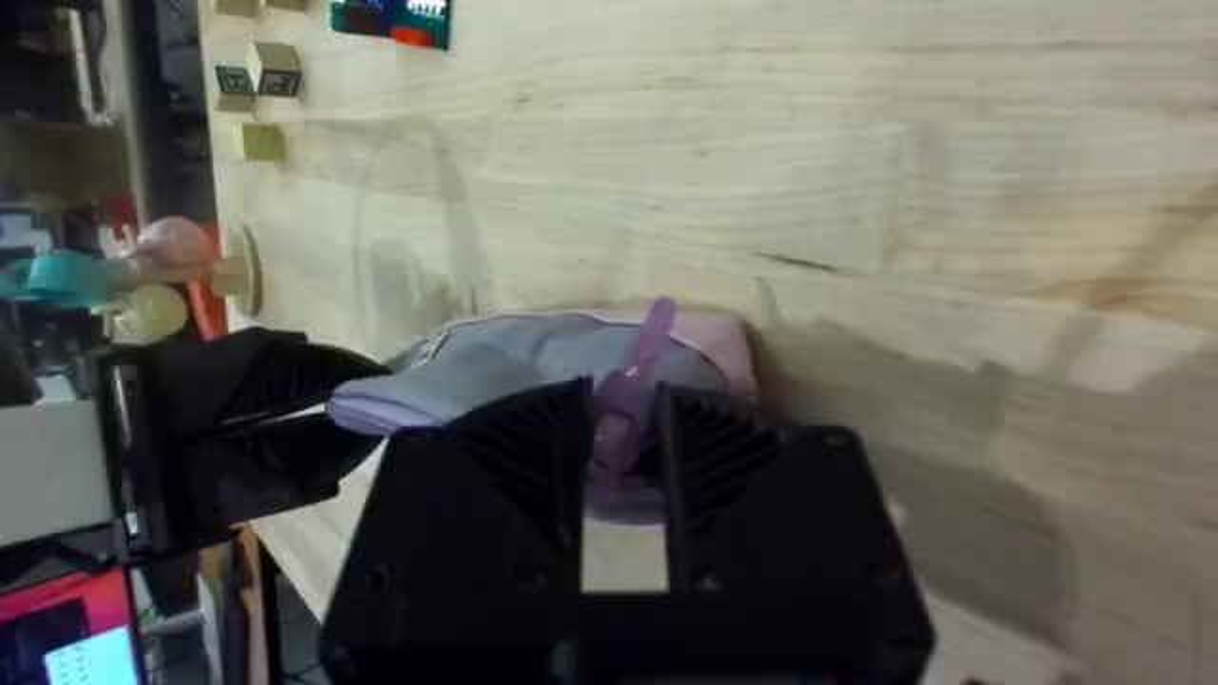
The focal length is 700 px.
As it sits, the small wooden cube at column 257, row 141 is 0.029 m tall.
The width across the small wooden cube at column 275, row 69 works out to 0.038 m.
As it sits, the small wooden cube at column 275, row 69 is 0.029 m tall.
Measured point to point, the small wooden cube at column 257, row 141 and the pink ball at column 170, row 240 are 0.201 m apart.
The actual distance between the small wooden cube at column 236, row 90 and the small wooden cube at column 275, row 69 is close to 0.126 m.
